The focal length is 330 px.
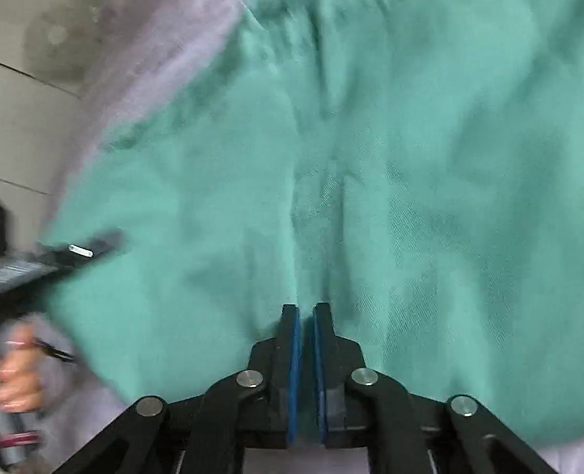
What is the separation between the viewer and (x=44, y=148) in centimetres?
144.8

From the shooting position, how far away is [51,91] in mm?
1445

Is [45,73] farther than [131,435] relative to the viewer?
Yes

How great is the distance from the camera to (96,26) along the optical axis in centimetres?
101.4

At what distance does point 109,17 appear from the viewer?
3.075ft

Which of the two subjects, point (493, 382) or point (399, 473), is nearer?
point (399, 473)

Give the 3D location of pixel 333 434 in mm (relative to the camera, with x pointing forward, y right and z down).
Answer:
(61, 9, 43)

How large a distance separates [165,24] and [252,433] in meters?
0.66

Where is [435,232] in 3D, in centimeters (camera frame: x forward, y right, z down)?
(11.2, 5.3, -0.2)

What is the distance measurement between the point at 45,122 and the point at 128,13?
1.07 meters

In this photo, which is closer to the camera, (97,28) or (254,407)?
(254,407)

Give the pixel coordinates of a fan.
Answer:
(52, 37)

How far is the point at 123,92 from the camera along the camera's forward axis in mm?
494

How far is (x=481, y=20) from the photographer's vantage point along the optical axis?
0.360 feet

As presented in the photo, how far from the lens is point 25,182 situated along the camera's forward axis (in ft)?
4.45

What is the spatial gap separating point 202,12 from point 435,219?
0.47 m

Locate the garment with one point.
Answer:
[469,148]

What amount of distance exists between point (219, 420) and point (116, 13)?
1414mm

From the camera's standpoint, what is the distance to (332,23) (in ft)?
0.55
